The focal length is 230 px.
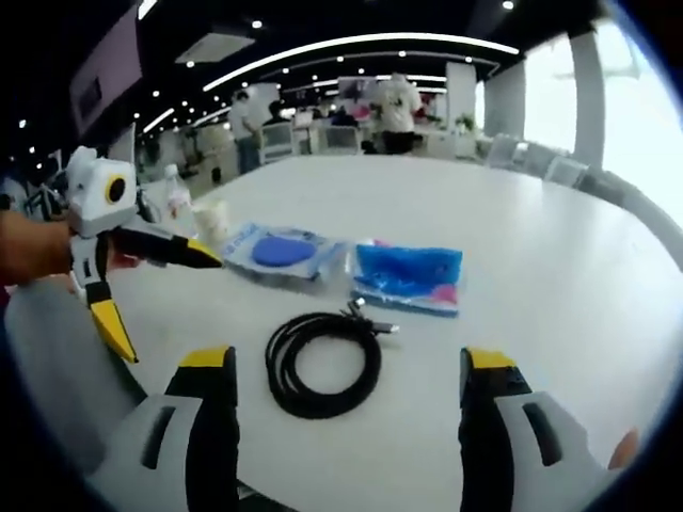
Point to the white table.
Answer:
(555, 267)

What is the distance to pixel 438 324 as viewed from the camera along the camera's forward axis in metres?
0.218

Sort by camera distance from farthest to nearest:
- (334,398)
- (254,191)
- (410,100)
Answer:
(410,100) > (254,191) > (334,398)

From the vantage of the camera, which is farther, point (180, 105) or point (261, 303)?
point (180, 105)

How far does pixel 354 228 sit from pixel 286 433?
339 mm

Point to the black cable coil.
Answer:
(323, 363)

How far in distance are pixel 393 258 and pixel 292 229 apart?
0.671 ft

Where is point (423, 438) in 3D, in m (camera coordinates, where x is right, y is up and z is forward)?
(0.059, -0.143, 0.121)

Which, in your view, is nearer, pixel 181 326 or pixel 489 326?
pixel 489 326

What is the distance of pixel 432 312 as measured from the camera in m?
0.233

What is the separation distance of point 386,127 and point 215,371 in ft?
9.194

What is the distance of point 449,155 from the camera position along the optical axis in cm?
264.8

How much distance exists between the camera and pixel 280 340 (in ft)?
0.677

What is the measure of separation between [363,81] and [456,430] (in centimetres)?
360.2

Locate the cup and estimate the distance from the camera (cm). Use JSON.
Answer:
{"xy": [216, 222], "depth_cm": 38.2}

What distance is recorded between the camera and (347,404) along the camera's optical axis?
0.490 ft

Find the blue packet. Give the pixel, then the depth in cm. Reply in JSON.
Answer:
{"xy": [409, 275], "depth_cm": 26.4}

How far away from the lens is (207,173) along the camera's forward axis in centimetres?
409.6

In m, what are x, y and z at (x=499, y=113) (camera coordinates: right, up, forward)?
(3.407, 3.058, 3.447)

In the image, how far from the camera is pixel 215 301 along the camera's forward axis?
0.267 m

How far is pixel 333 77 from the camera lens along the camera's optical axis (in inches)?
158.98
